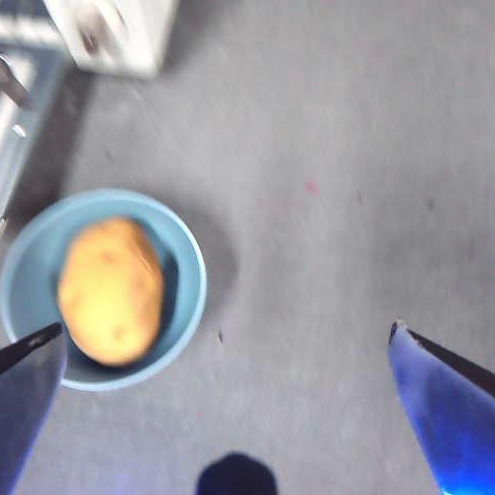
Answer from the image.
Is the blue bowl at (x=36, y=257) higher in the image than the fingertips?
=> Yep.
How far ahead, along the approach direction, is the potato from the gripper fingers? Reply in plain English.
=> Around 14.0 cm to go.
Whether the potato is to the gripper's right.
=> Nope.
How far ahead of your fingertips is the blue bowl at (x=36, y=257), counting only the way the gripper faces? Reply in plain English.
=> 16.2 cm more.
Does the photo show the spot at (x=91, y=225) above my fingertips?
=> Yep.
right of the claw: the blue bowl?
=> Nope.
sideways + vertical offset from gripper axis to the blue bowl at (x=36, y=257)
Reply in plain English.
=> Shift 12.3 cm to the left and 4.3 cm down.
